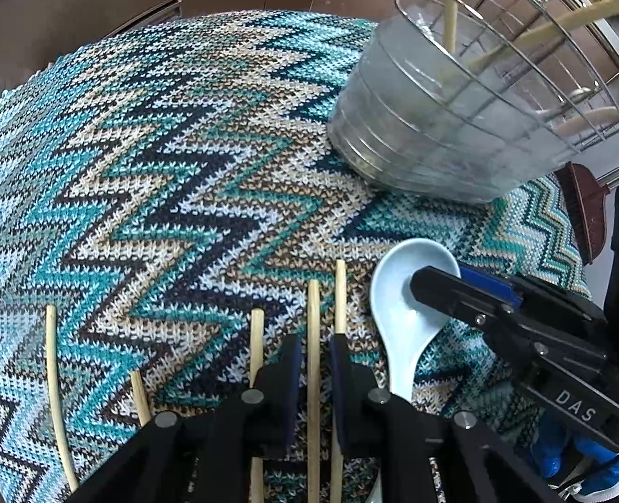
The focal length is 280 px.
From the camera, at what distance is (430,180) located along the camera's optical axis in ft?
0.469

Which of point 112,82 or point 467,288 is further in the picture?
point 112,82

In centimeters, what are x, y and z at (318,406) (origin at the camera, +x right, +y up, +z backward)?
(0.4, -6.8, -11.2)

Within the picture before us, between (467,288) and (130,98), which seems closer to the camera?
(467,288)

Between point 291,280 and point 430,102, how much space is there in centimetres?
9.8

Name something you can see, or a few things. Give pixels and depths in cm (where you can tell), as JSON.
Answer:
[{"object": "pale blue ceramic spoon", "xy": [402, 321], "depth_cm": 12.8}, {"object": "rack", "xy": [433, 142], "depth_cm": 11.0}, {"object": "zigzag knit cloth", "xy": [181, 165], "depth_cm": 13.3}, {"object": "dark red brush", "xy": [586, 215]}]

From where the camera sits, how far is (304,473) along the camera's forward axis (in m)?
0.103

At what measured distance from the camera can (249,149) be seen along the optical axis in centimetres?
14.4

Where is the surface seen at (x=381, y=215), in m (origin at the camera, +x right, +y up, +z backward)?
(0.040, 0.020, -0.153)

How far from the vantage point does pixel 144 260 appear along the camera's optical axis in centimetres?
11.6

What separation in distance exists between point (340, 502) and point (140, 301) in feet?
0.451

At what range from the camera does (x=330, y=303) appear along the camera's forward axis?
0.430ft

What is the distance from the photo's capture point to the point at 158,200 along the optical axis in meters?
0.125

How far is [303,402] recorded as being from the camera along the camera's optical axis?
114 mm

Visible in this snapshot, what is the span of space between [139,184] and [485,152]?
0.173 meters

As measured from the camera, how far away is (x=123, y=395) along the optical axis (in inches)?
3.75

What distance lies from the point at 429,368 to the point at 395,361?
28mm
